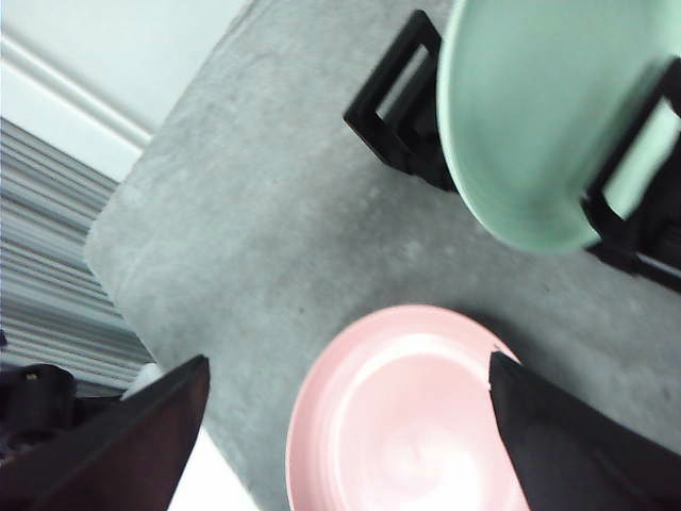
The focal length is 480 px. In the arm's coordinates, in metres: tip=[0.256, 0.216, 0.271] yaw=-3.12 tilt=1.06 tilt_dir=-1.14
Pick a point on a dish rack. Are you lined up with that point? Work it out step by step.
Dish rack: pixel (640, 244)
Where the gripper would land if it went straight down: (578, 480)
Offset right in the image ≈ 0.074 m
Offset up in the image ≈ 0.129 m
Image right, in the arm's axes = (cos(yaw), sin(yaw)) = (cos(-3.12), sin(-3.12)) = (-1.000, -0.022)
Image up, in the arm's axes = (-sin(yaw), cos(yaw)) = (0.022, -1.000)
Move = offset right × image right + offset up × image up = 0.074 × (-1.000, -0.022) + 0.129 × (0.022, -1.000) = (-0.071, -0.131) m
New position = tip + move = (0.256, 0.216) + (-0.071, -0.131) = (0.185, 0.085) m
Distance to move = √((-0.071)² + (-0.131)²) = 0.149 m
Lined up (within 0.02 m)? 0.149 ≥ 0.02, so no
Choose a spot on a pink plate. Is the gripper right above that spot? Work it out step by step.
Pink plate: pixel (394, 431)
Where the gripper would land if it went straight down: (578, 480)
Offset right in the image ≈ -0.119 m
Offset up in the image ≈ 0.040 m
Image right, in the arm's axes = (cos(yaw), sin(yaw)) = (cos(-3.12), sin(-3.12)) = (-1.000, -0.022)
Image up, in the arm's axes = (-sin(yaw), cos(yaw)) = (0.022, -1.000)
Move = offset right × image right + offset up × image up = -0.119 × (-1.000, -0.022) + 0.040 × (0.022, -1.000) = (0.120, -0.037) m
New position = tip + move = (0.256, 0.216) + (0.120, -0.037) = (0.376, 0.179) m
Distance to move = √(0.120² + (-0.037)²) = 0.126 m
Lined up (within 0.02 m)? 0.126 ≥ 0.02, so no
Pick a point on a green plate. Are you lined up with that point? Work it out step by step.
Green plate: pixel (545, 80)
Where the gripper would land if it went straight down: (578, 480)
Offset right in the image ≈ 0.055 m, ignoring height (the point only appears left of the landing spot because of the viewpoint)
Offset up in the image ≈ 0.202 m
Image right, in the arm's axes = (cos(yaw), sin(yaw)) = (cos(-3.12), sin(-3.12)) = (-1.000, -0.022)
Image up, in the arm's axes = (-sin(yaw), cos(yaw)) = (0.022, -1.000)
Move = offset right × image right + offset up × image up = 0.055 × (-1.000, -0.022) + 0.202 × (0.022, -1.000) = (-0.051, -0.203) m
New position = tip + move = (0.256, 0.216) + (-0.051, -0.203) = (0.205, 0.013) m
Distance to move = √((-0.051)² + (-0.203)²) = 0.209 m
Lined up (within 0.02 m)? 0.209 ≥ 0.02, so no
